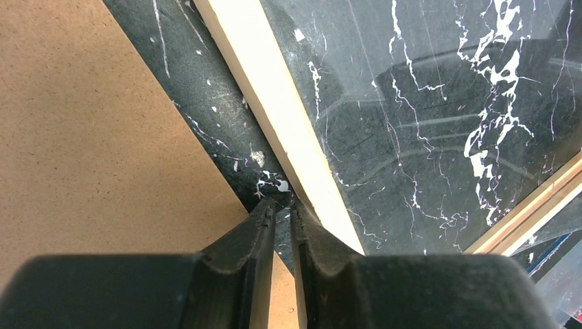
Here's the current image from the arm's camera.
If you want to line up with the brown backing board located at x=114, y=186, is it a left or a right move?
I'm going with left.
